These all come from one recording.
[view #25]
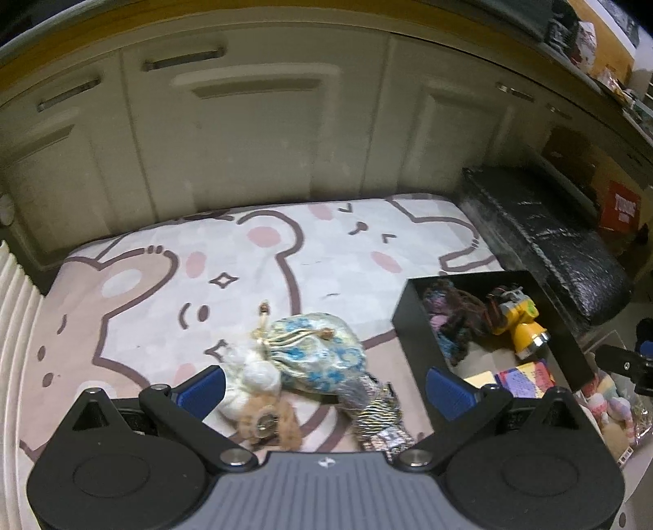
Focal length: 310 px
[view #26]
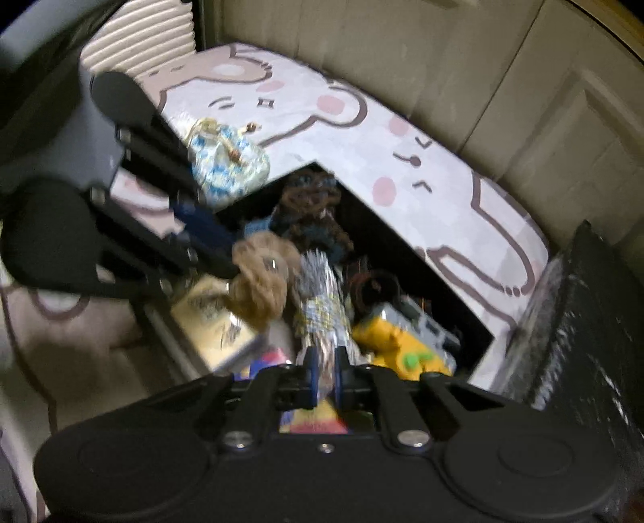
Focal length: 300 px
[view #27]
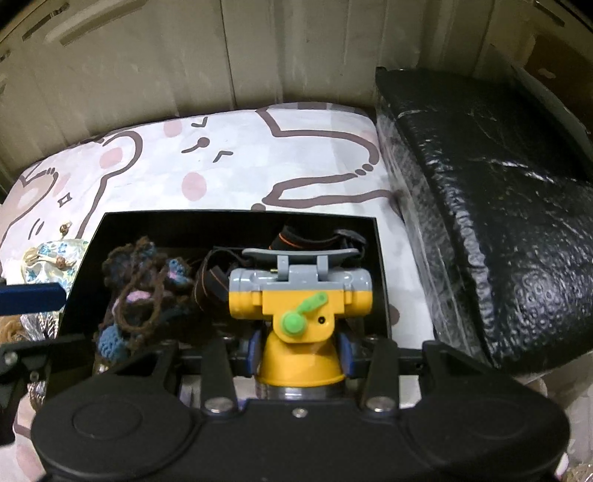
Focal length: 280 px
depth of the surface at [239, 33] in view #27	255 mm
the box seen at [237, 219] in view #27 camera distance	172 mm
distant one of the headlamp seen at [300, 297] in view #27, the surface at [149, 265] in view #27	The surface at [149, 265] in view #27
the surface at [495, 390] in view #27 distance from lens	53 mm
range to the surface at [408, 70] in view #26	341 mm
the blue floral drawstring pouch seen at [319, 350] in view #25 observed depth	274 mm
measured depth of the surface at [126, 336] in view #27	134 mm
